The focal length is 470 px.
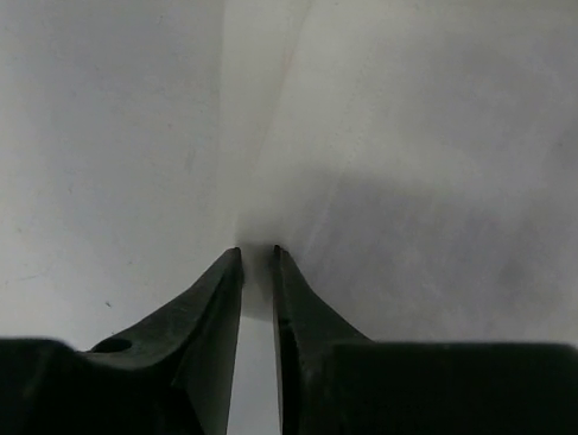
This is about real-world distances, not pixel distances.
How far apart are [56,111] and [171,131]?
45mm

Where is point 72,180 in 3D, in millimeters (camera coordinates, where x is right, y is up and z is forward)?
(-79, 14, 167)

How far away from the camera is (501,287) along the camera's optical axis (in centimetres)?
13.3

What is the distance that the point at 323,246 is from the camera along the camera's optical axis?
0.477ft

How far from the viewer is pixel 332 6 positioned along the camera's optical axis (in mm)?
117

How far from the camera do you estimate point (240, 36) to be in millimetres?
127

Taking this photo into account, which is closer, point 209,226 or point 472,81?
point 472,81

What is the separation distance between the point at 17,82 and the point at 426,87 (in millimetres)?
136

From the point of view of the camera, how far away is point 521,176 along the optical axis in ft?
0.392

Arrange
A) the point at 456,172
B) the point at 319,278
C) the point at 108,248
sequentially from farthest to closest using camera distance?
1. the point at 108,248
2. the point at 319,278
3. the point at 456,172

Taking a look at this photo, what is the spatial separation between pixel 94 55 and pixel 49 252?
0.086 m

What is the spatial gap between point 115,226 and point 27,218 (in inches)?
1.68

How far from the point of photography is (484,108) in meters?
0.116

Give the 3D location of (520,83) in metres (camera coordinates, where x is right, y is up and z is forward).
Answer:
(0.055, 0.032, 0.111)

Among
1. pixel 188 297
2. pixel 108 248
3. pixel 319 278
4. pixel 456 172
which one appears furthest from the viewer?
pixel 108 248

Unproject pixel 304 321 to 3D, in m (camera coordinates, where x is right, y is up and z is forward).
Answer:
(0.003, -0.020, 0.089)

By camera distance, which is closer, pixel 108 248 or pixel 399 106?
pixel 399 106

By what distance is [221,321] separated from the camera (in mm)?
115

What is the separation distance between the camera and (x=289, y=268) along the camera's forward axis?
0.127 m

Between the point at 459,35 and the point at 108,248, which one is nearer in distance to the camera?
the point at 459,35

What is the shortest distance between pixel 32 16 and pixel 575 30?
0.153 metres

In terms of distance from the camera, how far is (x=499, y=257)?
0.130 meters

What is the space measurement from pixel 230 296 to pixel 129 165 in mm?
61
